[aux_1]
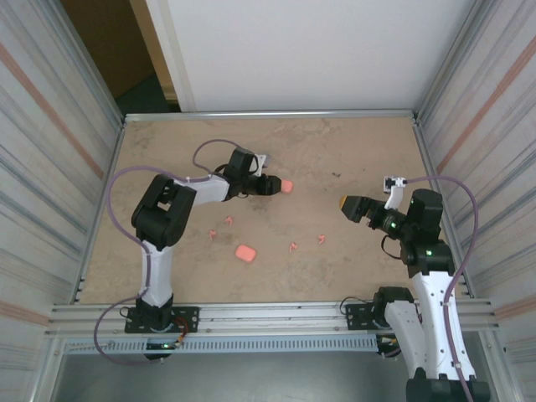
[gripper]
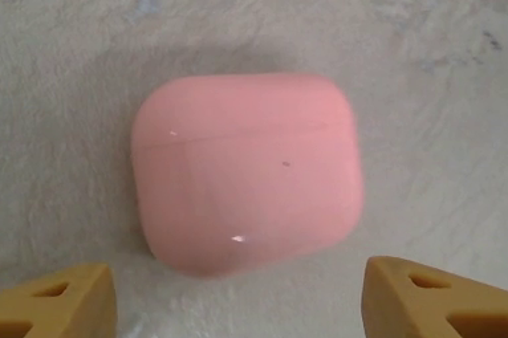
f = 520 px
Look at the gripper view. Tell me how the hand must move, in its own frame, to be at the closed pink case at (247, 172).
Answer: Right: 0.003m / up: 0.008m / forward: 0.023m
